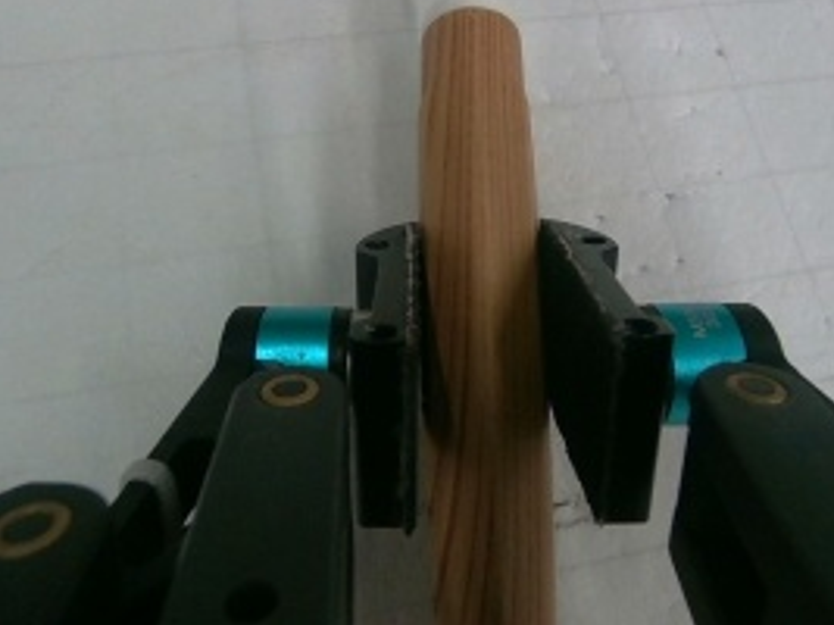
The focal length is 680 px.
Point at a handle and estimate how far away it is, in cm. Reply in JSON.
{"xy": [488, 504], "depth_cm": 8.7}
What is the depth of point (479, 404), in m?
0.081
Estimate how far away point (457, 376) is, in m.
0.083
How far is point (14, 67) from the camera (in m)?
0.120
